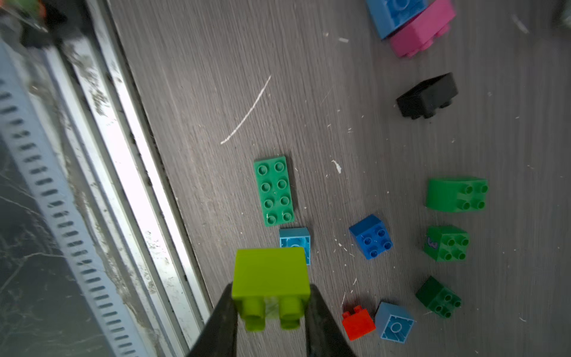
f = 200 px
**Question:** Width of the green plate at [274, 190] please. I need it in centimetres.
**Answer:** Approximately 3.1 cm.

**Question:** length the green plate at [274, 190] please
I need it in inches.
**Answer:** Approximately 2.5 in.

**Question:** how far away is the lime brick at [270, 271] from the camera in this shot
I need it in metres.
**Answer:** Approximately 0.079 m.

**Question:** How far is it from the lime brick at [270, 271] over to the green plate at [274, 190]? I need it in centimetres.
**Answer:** Approximately 12.1 cm.

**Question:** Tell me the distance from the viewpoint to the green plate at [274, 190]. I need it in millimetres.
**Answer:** Approximately 197 mm.

